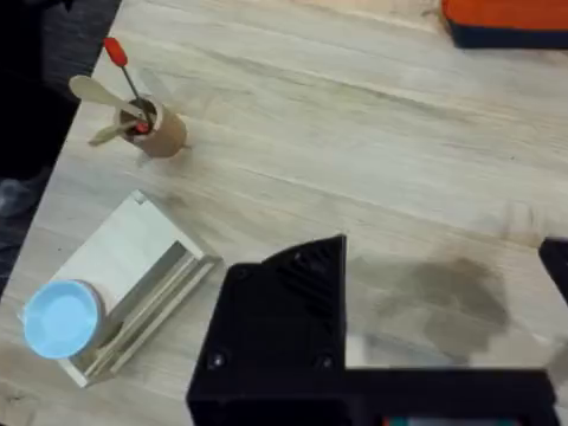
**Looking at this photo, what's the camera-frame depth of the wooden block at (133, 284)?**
approximately 0.454 m

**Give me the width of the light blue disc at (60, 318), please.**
approximately 0.080 m

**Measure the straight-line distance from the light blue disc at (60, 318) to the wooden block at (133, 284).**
approximately 0.074 m

